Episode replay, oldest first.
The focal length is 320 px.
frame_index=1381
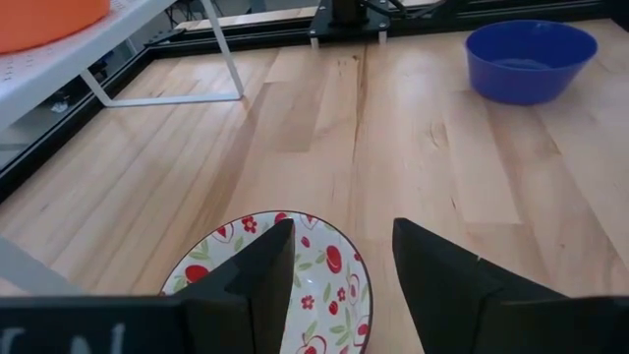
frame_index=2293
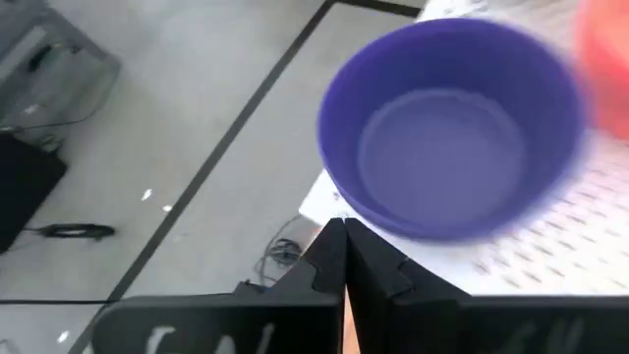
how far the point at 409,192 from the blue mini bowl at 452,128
1.9 inches

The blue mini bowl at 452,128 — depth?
7.5 inches

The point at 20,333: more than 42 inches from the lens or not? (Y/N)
Y

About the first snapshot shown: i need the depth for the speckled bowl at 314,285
8.3 inches

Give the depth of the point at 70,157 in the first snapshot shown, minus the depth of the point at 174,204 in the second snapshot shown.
-45.2 inches

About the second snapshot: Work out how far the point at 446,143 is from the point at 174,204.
61.6 inches

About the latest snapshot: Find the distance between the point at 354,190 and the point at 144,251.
62.7 inches

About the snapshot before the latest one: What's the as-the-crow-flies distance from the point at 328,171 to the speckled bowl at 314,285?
4.9 inches

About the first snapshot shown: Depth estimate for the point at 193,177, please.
13.1 inches

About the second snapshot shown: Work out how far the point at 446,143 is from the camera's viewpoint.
7.4 inches

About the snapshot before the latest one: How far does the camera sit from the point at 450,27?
18.6 inches

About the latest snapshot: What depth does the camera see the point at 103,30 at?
92.4 inches

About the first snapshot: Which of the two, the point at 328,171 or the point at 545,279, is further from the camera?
the point at 328,171

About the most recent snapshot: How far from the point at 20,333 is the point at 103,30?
80.1 inches

